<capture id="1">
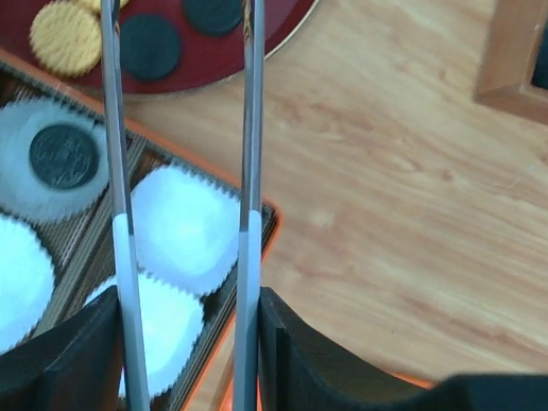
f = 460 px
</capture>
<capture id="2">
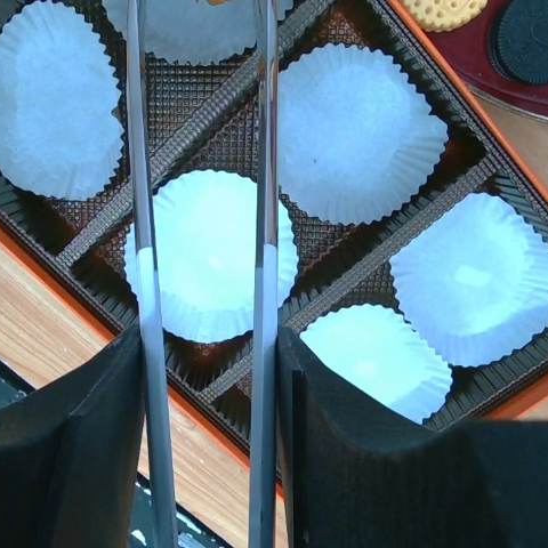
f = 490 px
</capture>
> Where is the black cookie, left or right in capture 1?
left
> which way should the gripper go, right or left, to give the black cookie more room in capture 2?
left
